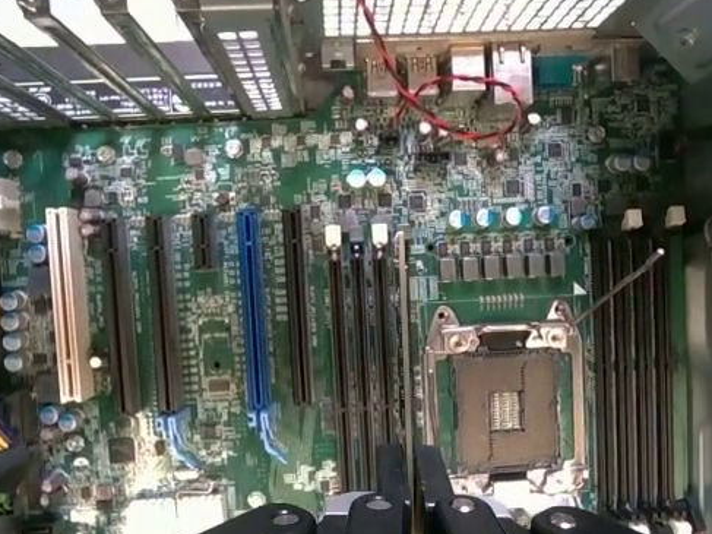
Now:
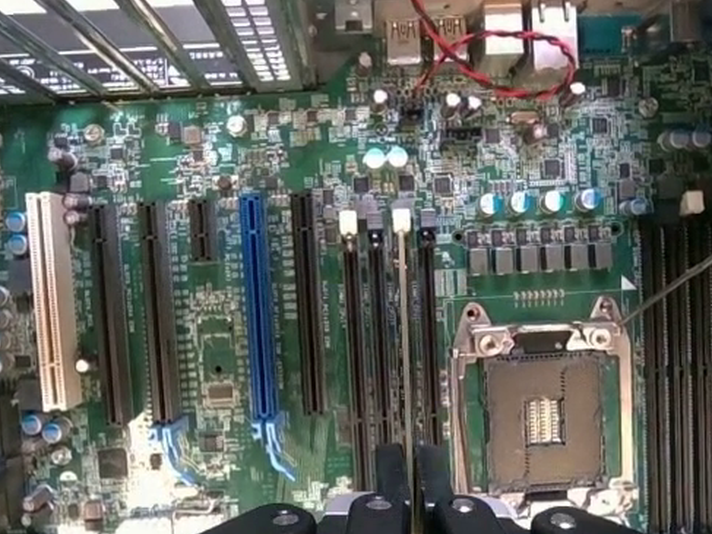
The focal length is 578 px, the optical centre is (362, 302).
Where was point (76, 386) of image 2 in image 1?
[89, 381]
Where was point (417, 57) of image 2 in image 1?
[394, 91]
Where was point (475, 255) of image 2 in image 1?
[445, 264]
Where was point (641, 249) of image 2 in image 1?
[591, 259]
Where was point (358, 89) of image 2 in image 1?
[342, 117]
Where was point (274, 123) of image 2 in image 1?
[267, 146]
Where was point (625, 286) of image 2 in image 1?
[577, 291]
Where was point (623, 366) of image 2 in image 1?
[575, 362]
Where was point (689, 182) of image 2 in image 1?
[632, 200]
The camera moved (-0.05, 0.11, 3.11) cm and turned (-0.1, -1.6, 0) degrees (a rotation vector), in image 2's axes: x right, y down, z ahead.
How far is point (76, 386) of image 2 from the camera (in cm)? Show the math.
Match in image 1: (89, 381)
Lens distortion: small
Corrected for the turn = (89, 381) rotated by (0.1, 1.6, 0) degrees = (109, 379)
Parallax in x = 109 - 76 = 33 px
Pixels from centre = 109 - 362 = -253 px
Depth = (focal length * move right - pixels from centre * move ahead) / parallax = (578 * (-0.05) - (-253) * 3.11) / 33 = (-28.9 - (-786.83)) / 33 = 757.93 / 33 = 23.0 cm
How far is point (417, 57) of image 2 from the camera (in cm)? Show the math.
Match in image 1: (394, 91)
Lens distortion: small
Corrected for the turn = (394, 91) rotated by (0.1, 1.6, 0) degrees = (410, 89)
Parallax in y = 89 - 57 = 32 px
Pixels from centre = 89 - 302 = -213 px
Depth = (focal length * move down - pixels from centre * move ahead) / parallax = (578 * 0.11 - (-213) * 3.11) / 32 = (63.58 - (-662.43)) / 32 = 726.01 / 32 = 22.7 cm
